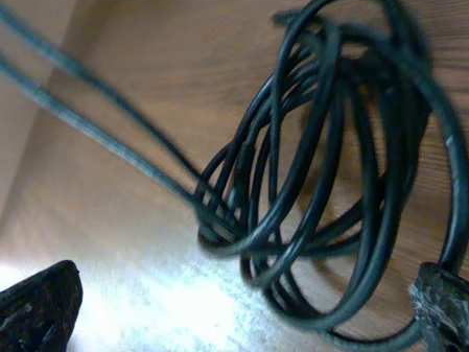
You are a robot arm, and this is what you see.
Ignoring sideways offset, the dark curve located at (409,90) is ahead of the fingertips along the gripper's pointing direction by 83 millimeters.
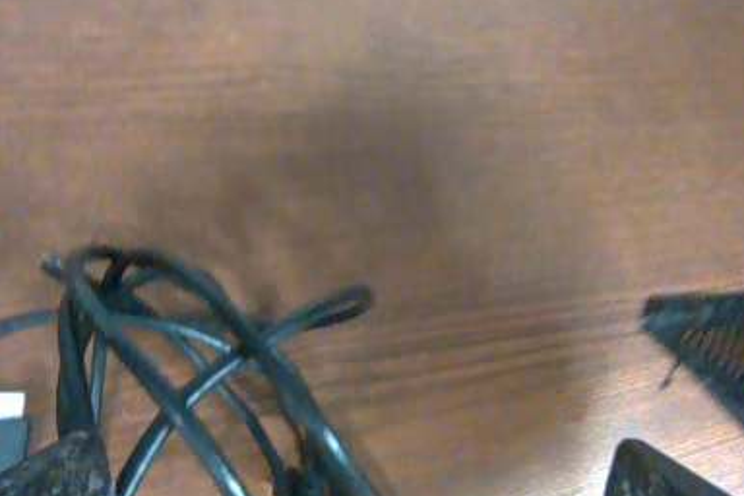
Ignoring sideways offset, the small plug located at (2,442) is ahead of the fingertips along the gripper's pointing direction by 118 millimeters.
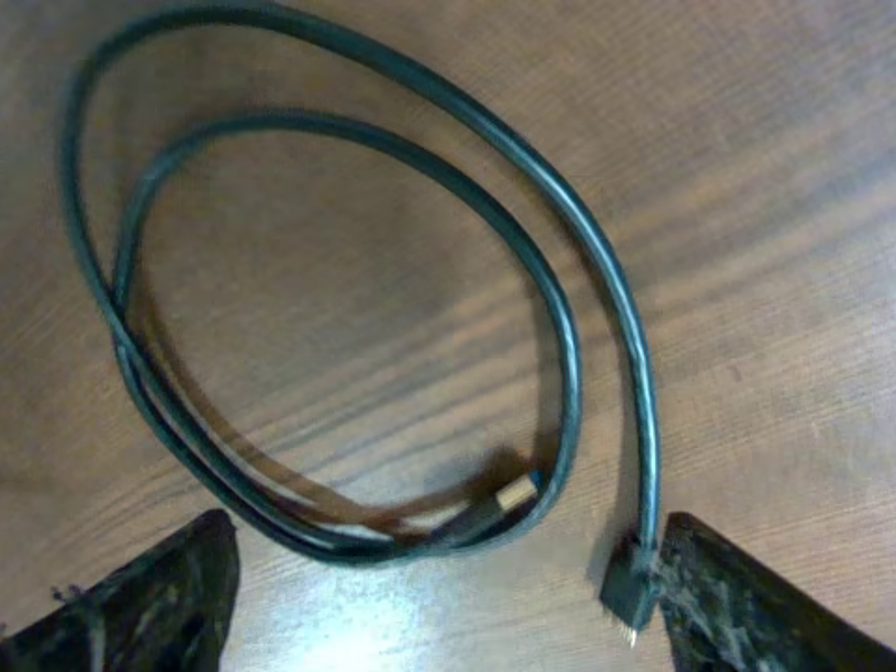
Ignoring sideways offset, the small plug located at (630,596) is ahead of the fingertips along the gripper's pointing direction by 61 millimeters.
